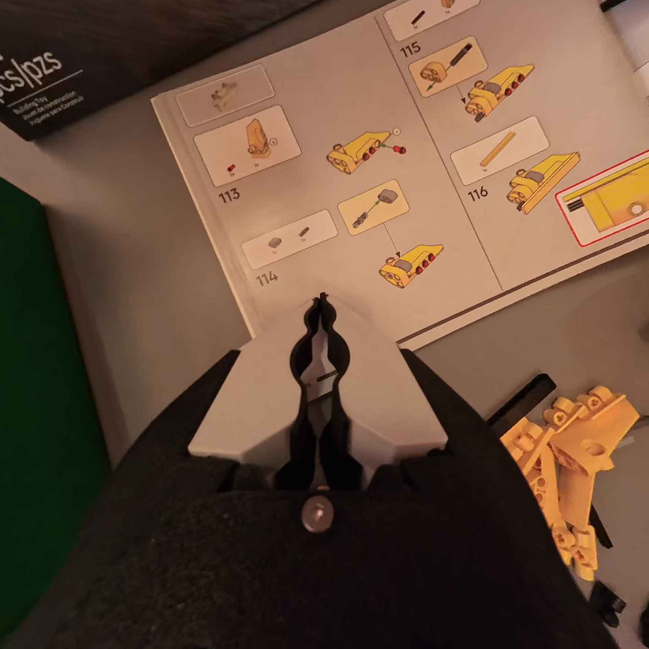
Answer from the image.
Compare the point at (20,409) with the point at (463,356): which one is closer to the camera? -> the point at (20,409)
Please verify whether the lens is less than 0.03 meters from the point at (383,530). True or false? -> false
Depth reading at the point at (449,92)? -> 0.162 meters
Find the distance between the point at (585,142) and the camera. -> 0.161 meters
